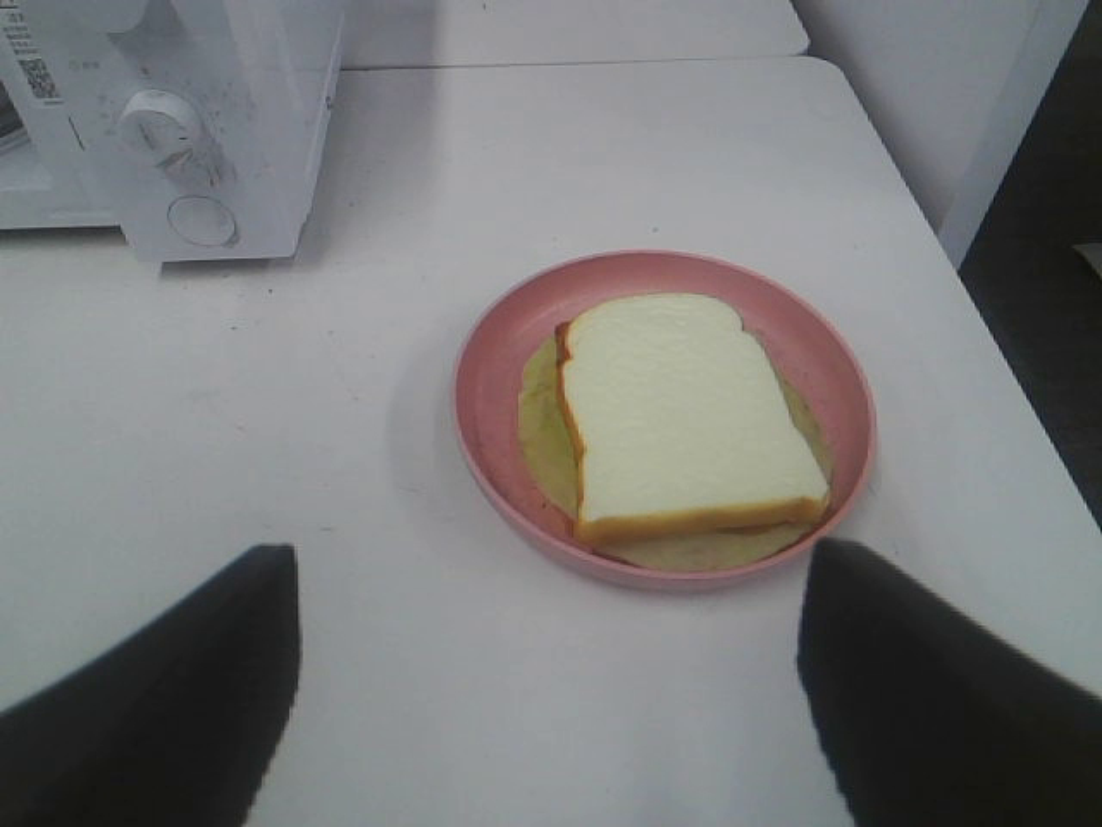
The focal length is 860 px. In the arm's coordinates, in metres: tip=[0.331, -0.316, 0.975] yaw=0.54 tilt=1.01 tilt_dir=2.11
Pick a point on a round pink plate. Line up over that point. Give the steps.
Round pink plate: at (489, 354)
Going straight down, the gripper lands: below the image
Gap right in the image ~ -0.025 m
Gap up in the image ~ 0.239 m
Image right, in the arm's axes = (cos(yaw), sin(yaw)) = (cos(0.54), sin(0.54)) = (0.858, 0.514)
Image up, in the arm's axes = (-sin(yaw), cos(yaw)) = (-0.514, 0.858)
Move = gap right * image right + gap up * image up = -0.025 * (0.858, 0.514) + 0.239 * (-0.514, 0.858) = (-0.144, 0.192) m
Target = tip + move = (0.331, -0.316) + (-0.144, 0.192) = (0.187, -0.124) m
Distance to move = sqrt((-0.144)**2 + 0.192**2) = 0.240 m
Lined up already (within 0.02 m)? 0.240 >= 0.02, so no
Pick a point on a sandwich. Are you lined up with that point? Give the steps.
Sandwich: at (684, 414)
Going straight down, the gripper lands: below the image
Gap right in the image ~ 0.067 m
Gap up in the image ~ 0.174 m
Image right, in the arm's axes = (cos(yaw), sin(yaw)) = (cos(0.54), sin(0.54)) = (0.858, 0.514)
Image up, in the arm's axes = (-sin(yaw), cos(yaw)) = (-0.514, 0.858)
Move = gap right * image right + gap up * image up = 0.067 * (0.858, 0.514) + 0.174 * (-0.514, 0.858) = (-0.032, 0.184) m
Target = tip + move = (0.331, -0.316) + (-0.032, 0.184) = (0.299, -0.132) m
Distance to move = sqrt((-0.032)**2 + 0.184**2) = 0.187 m
Lined up (within 0.02 m)? 0.187 >= 0.02, so no
